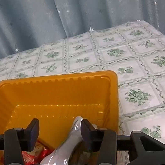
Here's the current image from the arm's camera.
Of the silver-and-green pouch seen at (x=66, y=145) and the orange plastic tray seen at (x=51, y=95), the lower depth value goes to the silver-and-green pouch.
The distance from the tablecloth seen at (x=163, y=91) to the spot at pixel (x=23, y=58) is nineteen inches.
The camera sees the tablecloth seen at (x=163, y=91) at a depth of twelve inches.
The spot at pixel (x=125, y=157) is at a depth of nine inches.
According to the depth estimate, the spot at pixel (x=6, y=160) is two inches from the camera.
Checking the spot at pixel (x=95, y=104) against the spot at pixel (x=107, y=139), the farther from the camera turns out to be the spot at pixel (x=95, y=104).
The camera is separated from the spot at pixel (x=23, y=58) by twenty-two inches.
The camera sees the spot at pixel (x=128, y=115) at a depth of eleven inches.
